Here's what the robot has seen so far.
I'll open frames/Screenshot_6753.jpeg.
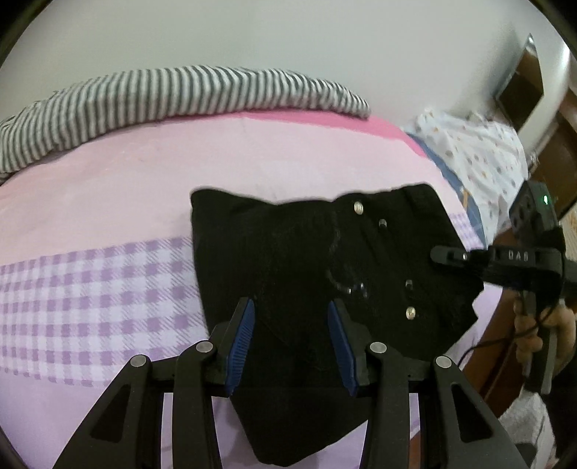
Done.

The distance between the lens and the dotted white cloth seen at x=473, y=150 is 27.0 inches.
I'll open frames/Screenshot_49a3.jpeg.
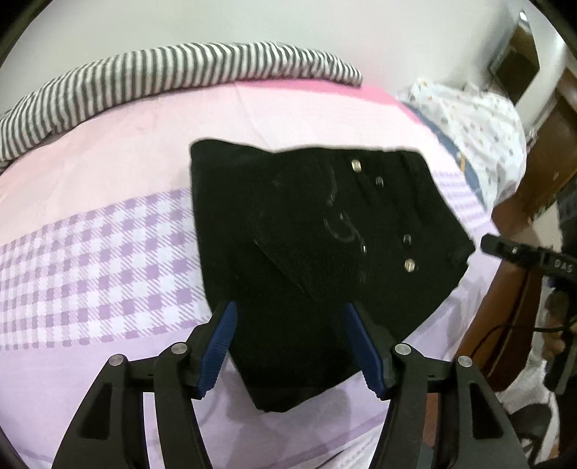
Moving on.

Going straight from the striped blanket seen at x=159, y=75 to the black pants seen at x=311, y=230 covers 14.0 inches.
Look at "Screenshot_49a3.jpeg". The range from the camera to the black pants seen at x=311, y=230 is 7.1 inches.
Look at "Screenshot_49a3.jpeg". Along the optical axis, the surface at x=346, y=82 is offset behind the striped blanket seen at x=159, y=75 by 8.8 inches.
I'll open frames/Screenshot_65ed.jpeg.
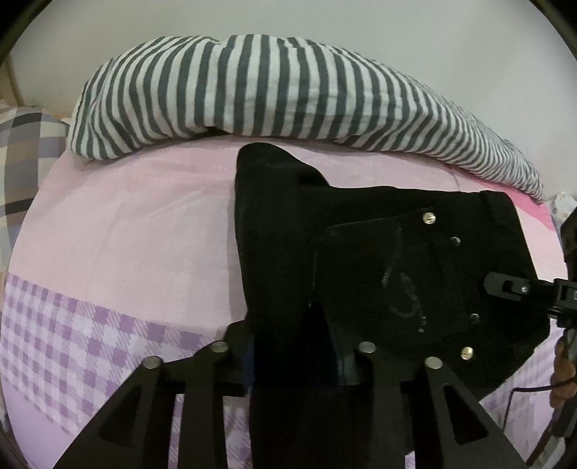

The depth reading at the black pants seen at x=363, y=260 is 5.3 inches.
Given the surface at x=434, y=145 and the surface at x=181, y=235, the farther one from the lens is the surface at x=434, y=145.
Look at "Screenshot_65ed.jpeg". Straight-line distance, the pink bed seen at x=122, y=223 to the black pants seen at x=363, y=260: 7.5 inches.
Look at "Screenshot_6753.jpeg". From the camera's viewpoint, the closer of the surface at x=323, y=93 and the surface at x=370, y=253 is the surface at x=370, y=253.
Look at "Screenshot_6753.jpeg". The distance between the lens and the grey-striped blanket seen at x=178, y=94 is 11.1 inches.
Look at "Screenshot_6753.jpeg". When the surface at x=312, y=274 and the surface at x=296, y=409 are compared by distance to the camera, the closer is the surface at x=296, y=409.
